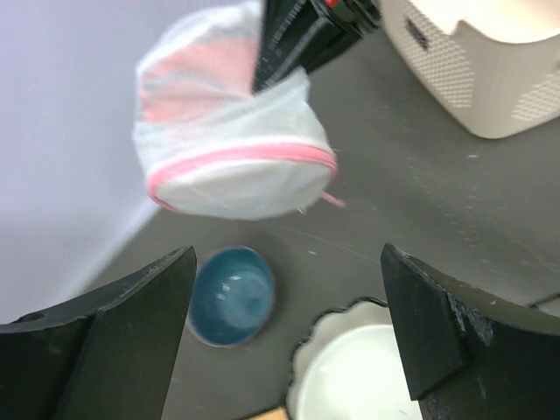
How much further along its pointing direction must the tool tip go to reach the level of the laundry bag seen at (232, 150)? 3.9 in
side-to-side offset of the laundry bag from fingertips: Left: 1.5 in
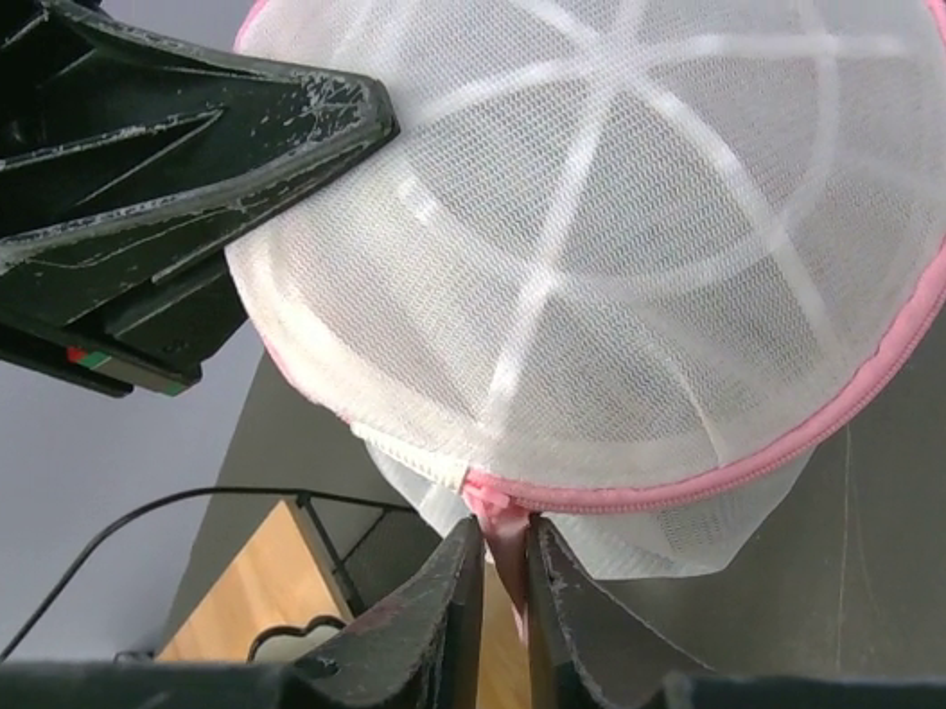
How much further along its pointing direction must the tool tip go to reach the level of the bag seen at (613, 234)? 1.2 in
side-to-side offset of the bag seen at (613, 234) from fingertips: Right: 0.8 in
